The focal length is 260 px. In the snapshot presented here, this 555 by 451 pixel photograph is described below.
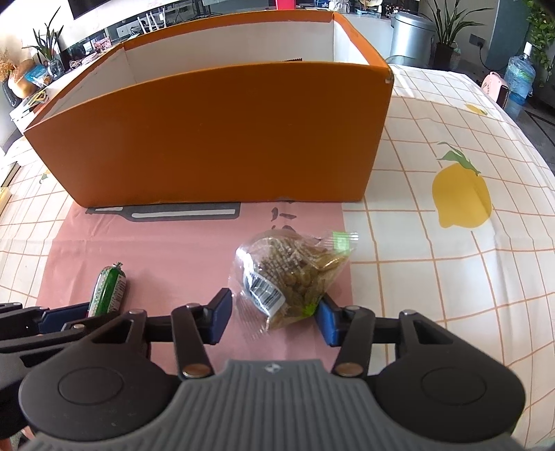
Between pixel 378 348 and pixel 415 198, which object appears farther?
pixel 415 198

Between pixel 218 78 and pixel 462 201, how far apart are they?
0.755 feet

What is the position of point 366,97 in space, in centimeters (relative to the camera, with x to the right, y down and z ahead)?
(5.2, -7.7, 12.6)

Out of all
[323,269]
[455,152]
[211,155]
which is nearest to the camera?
[323,269]

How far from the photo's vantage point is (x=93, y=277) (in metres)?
0.18

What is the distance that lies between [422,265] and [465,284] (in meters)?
0.04

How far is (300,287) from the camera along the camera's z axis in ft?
0.39

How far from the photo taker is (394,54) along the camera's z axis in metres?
1.13

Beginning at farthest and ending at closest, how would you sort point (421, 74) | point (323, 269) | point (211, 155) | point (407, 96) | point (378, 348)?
point (421, 74)
point (407, 96)
point (211, 155)
point (378, 348)
point (323, 269)

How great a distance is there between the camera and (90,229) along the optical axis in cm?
21.2

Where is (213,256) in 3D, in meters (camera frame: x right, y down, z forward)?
(-0.046, 0.017, 0.189)

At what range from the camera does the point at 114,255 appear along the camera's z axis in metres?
0.20

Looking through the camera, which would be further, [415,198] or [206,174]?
[415,198]

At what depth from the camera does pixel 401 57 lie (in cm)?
110.4

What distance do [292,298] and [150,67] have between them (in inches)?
14.32

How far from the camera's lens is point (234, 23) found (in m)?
0.24

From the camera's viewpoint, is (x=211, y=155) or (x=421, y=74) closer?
(x=211, y=155)

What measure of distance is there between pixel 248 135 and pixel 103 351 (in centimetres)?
14.1

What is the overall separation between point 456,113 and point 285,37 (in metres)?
0.27

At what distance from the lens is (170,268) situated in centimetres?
18.6

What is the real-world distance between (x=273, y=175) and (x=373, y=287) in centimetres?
10.7

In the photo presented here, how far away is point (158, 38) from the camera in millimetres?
245

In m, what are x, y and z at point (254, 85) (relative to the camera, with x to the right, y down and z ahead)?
(-0.011, -0.081, 0.125)
